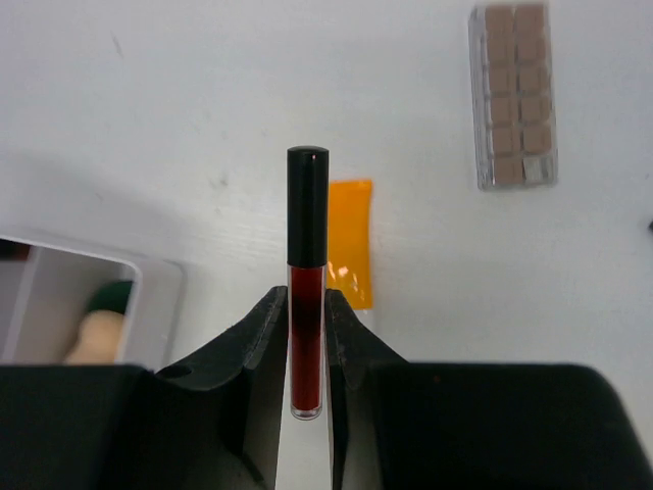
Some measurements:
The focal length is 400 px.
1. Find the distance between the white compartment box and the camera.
27.0 cm
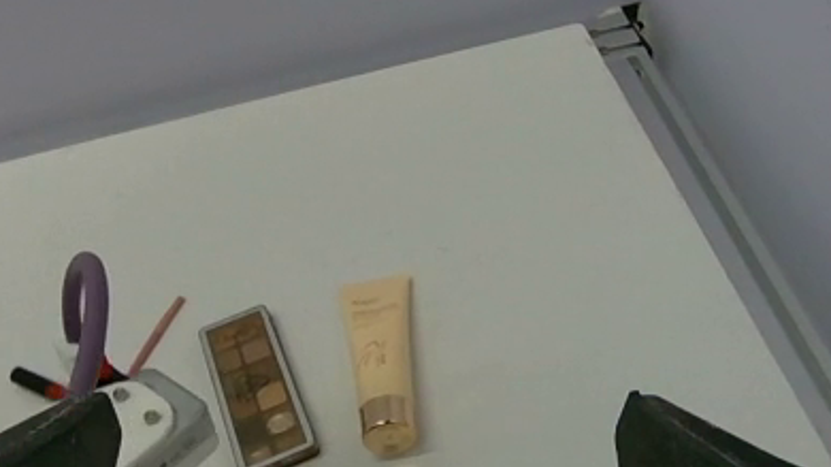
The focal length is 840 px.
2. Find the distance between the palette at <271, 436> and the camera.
53.2 cm
